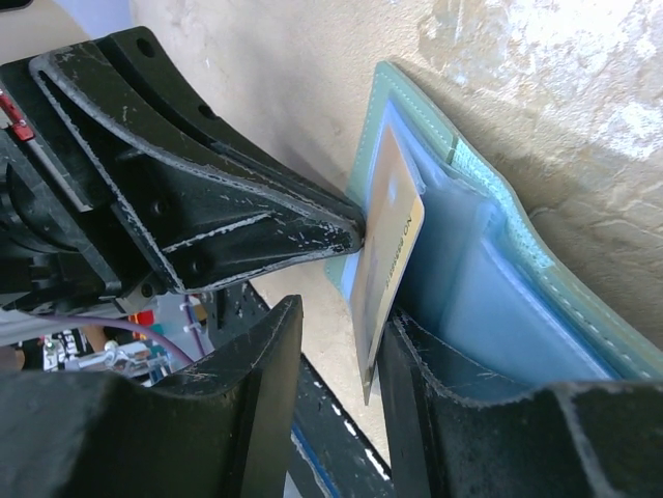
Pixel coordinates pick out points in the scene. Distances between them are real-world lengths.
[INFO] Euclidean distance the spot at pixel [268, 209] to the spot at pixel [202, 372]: 3.5 inches.
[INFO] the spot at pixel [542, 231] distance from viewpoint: 4.2 inches.
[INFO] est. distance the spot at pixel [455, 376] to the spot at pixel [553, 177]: 2.3 inches.
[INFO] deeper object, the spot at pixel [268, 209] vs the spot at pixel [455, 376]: The spot at pixel [268, 209].
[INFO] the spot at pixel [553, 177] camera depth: 4.0 inches.
